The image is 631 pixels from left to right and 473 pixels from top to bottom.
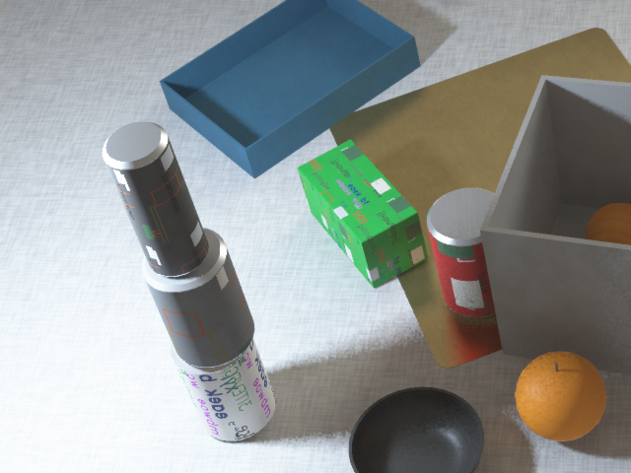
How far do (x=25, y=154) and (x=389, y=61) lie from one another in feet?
1.44

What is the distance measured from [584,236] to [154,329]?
1.437 feet

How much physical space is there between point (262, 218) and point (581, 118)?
0.37 meters

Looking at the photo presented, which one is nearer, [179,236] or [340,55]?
[179,236]

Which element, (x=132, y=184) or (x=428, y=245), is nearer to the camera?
(x=132, y=184)

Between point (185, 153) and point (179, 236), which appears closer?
point (179, 236)

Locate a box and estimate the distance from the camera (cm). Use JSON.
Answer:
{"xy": [363, 213], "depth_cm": 147.2}

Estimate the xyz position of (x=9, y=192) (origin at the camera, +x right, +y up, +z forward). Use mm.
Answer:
(-347, 50, 1710)

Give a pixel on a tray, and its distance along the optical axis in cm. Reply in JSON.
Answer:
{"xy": [289, 78], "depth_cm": 174.1}

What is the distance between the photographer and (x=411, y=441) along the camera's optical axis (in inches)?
53.31

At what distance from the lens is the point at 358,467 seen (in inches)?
51.90

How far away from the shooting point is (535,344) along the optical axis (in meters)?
1.38

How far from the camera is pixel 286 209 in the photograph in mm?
1598

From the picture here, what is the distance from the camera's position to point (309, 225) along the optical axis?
157.5cm

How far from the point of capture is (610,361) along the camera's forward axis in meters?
1.35

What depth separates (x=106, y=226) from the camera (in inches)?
64.49

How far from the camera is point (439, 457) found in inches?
52.60

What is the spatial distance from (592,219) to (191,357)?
40.4 cm

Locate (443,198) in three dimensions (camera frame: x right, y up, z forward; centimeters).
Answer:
(11.9, 3.5, 140.4)
